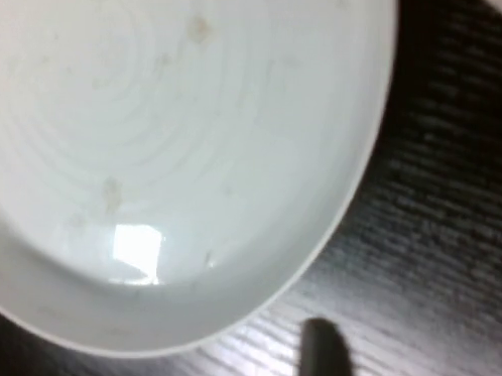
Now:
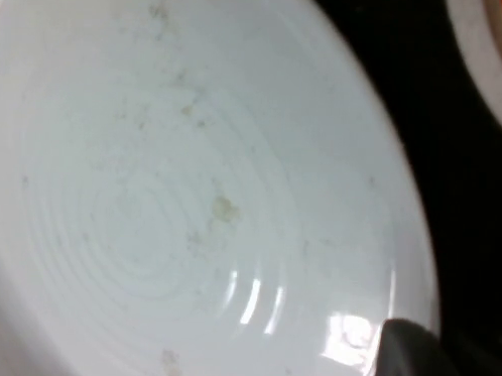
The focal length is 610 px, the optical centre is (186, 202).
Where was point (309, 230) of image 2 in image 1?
[271, 51]
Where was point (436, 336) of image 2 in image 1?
on the gripper
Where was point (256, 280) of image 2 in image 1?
[210, 101]
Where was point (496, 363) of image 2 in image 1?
on the gripper
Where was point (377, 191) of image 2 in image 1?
[339, 13]
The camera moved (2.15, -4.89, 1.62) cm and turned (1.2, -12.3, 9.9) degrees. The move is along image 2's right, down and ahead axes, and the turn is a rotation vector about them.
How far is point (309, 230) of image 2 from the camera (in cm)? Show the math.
Match in image 1: (271, 51)
Lens distortion: small
With the camera's turn undone = (271, 51) rotated by (-1.2, 12.3, -9.9) degrees = (381, 33)
Disparity in y = 33 - 230 = -197 px
Pixels from centre = 33 - 202 = -169 px
Depth = (focal length * move down - pixels from centre * move ahead) / disparity = (610 * (-4.89) - (-169) * 1.62) / (-197) = (-2982.9 - (-273.78)) / (-197) = -2709.12 / (-197) = 13.8 cm
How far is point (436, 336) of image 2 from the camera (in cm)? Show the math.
Match in image 1: it moves with the camera, so can't triangulate
Estimated depth ≈ 11.0 cm
